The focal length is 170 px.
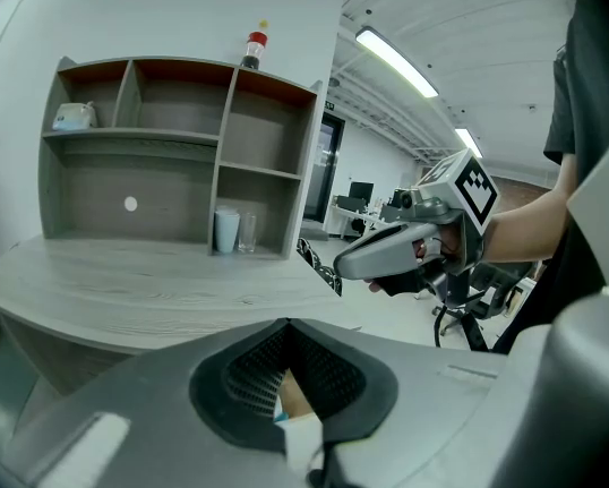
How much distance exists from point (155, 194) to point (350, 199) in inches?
130.95

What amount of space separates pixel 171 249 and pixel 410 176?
19.453 ft

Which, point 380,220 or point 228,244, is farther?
point 380,220

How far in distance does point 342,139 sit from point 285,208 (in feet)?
12.271

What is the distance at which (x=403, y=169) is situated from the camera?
14.513 ft

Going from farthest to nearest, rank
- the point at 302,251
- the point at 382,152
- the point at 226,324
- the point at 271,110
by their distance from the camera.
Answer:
the point at 382,152
the point at 302,251
the point at 271,110
the point at 226,324

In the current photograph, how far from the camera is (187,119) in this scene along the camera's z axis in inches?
15.57

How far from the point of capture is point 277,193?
2.015 feet

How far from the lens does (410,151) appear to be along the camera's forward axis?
405.3cm

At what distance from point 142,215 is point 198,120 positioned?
0.380 m

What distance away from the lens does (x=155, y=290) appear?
274 mm

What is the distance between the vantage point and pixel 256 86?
0.407m

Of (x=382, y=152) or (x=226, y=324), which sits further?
(x=382, y=152)

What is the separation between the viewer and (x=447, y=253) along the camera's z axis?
0.148m

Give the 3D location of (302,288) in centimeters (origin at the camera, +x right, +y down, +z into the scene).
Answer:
(-0.4, 11.7, 44.3)

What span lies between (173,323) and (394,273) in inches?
12.86

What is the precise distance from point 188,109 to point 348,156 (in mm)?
3884

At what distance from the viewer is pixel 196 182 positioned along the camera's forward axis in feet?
1.602

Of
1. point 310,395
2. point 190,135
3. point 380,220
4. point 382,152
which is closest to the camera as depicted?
point 310,395

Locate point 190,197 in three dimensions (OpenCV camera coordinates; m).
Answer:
(-0.386, -0.158, 0.496)

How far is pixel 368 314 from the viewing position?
1.566m

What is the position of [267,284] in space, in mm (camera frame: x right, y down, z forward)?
(-92, 104, 419)

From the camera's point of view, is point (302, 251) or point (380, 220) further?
point (380, 220)
